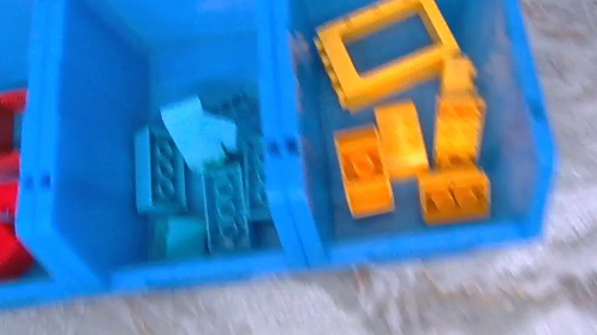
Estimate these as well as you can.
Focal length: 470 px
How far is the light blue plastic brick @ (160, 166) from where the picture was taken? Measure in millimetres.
371 millimetres
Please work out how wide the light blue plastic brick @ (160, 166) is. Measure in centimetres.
3.6 centimetres
